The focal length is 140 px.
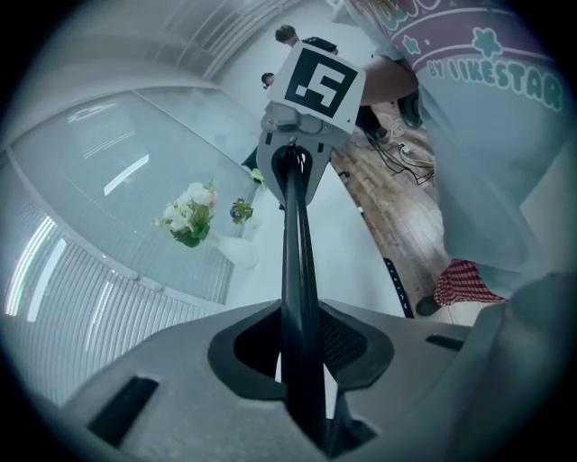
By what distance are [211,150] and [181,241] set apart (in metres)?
0.976

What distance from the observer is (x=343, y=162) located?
6.045 ft

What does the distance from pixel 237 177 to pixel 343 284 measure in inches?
44.32

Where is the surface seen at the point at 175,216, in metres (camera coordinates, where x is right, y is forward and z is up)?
(-0.305, 0.290, 0.037)

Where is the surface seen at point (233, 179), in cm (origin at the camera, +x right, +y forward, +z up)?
(-47.2, 99.6, 40.9)

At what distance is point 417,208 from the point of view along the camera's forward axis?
0.856m

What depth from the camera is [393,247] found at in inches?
35.19

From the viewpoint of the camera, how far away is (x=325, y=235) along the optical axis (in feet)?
1.073

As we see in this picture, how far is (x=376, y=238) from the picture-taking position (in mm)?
1029

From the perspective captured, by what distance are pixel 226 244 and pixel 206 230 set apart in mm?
89

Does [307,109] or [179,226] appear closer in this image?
[307,109]

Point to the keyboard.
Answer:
(398,288)

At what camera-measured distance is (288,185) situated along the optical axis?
15.1 cm

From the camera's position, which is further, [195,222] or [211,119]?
[211,119]

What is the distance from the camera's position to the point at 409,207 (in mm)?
913

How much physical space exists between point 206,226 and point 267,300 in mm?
281

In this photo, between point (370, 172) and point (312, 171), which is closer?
point (312, 171)

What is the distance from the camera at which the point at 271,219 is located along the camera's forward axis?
597mm
